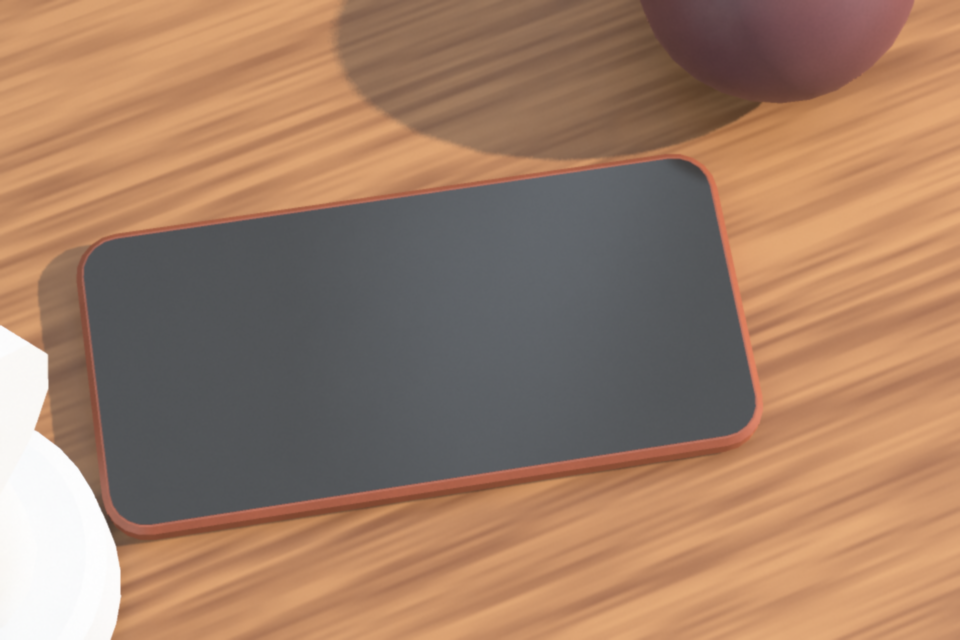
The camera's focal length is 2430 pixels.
Judging from the image, how far is the phone at pixel x=414, y=346 from point x=765, y=418, in cm?
8.7 cm.

Judging from the image, how far is point x=202, y=77 from point x=299, y=438, in cm?
10.3 cm.

Judging from the image, how far is point x=338, y=264 from point x=330, y=386, in cm?
3.1 cm.

Judging from the image, how far is point x=406, y=270 from point x=895, y=594, in cm?
14.1 cm.

In this photo, does point x=895, y=594 lie less than 40 cm from the point the shot was taken from? True or false?
False.

